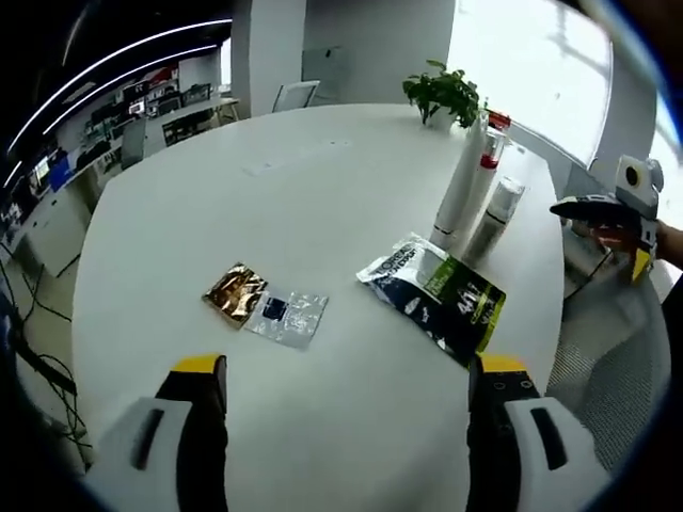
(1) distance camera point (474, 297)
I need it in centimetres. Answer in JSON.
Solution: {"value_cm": 23.2}
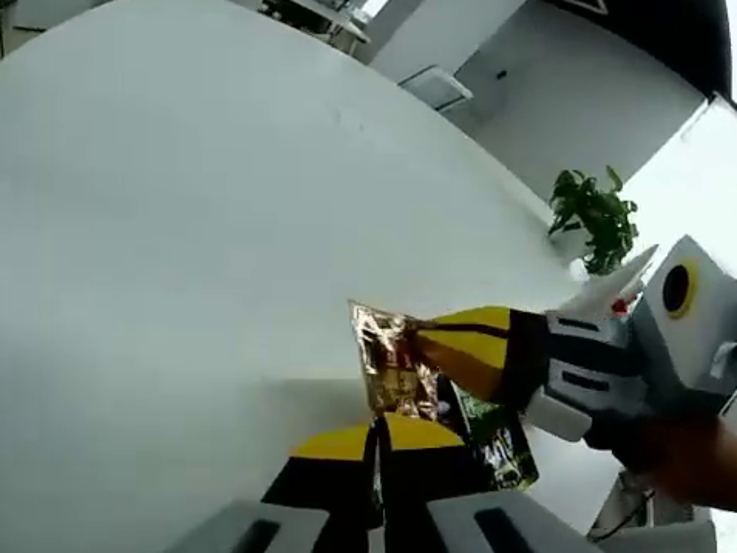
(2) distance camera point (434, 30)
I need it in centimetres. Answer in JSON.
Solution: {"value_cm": 213.7}
